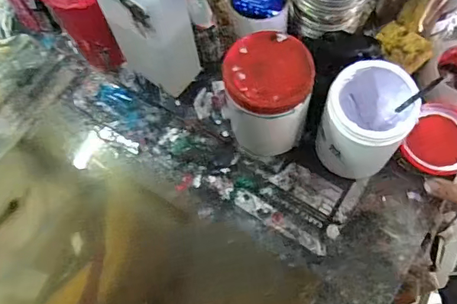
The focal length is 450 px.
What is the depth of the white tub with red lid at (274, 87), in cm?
57.5
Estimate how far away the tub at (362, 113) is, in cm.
56.6
